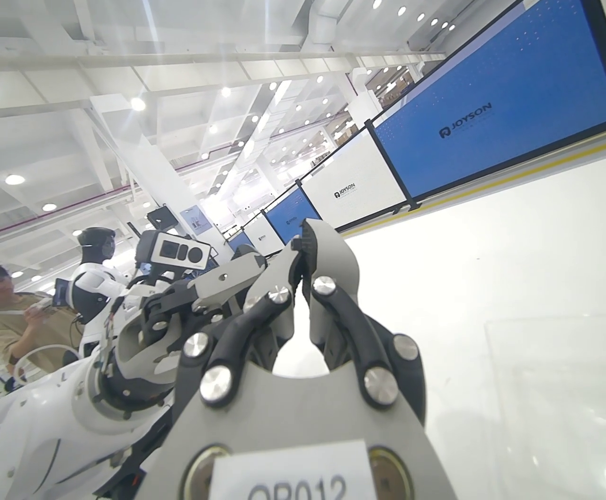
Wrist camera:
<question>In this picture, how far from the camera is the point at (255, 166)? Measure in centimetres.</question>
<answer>The camera is 876.3 cm from the point at (255, 166).</answer>
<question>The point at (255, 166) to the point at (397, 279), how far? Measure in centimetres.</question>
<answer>The distance is about 923.5 cm.</answer>
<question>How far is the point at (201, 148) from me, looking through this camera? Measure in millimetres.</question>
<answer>The depth is 7730 mm.</answer>
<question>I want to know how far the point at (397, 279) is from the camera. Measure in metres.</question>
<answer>0.356 m.</answer>
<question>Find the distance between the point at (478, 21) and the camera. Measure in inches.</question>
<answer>About 308.5 in from the camera.</answer>
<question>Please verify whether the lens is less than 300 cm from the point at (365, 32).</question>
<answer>no</answer>
